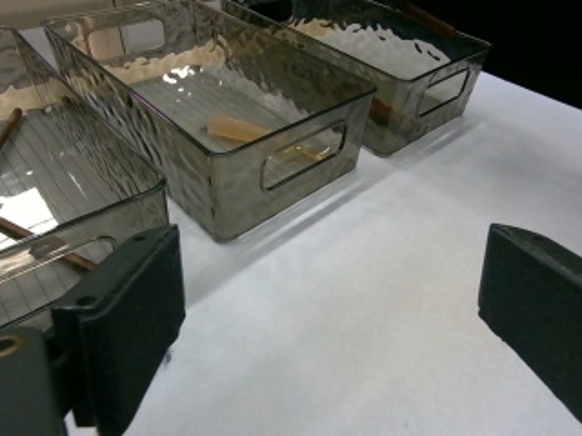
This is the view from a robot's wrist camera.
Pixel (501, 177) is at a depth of 35.8 cm.
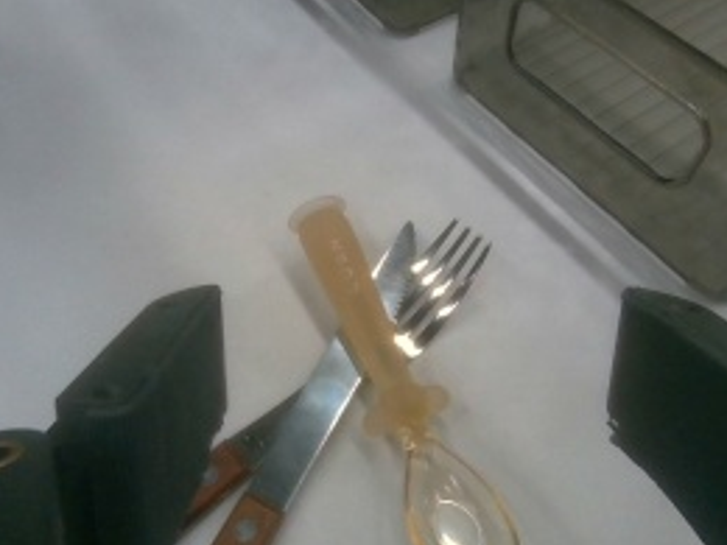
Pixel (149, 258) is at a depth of 22.7 cm.
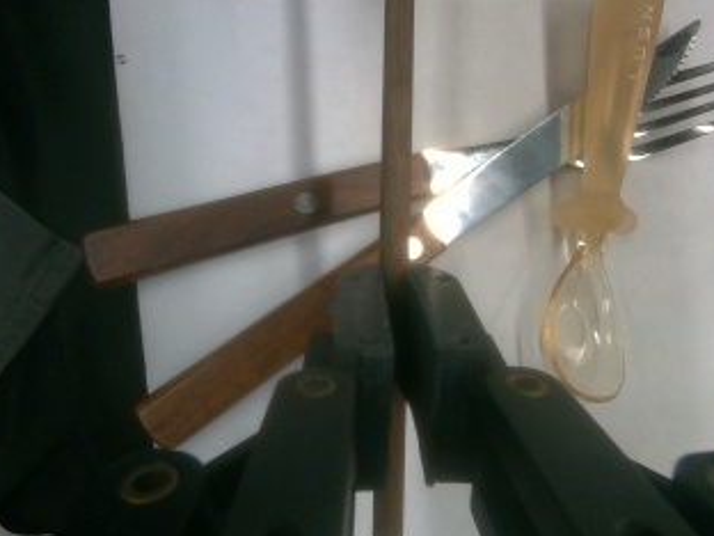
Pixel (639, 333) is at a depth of 16.3 cm.
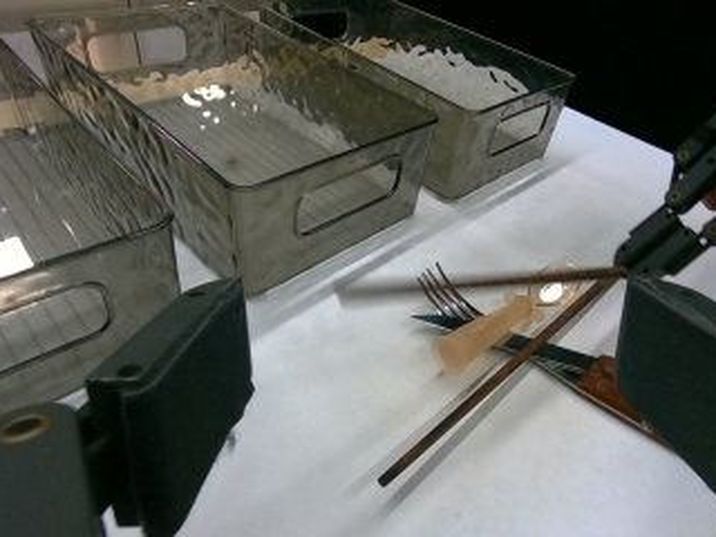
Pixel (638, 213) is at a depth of 39.4 cm.
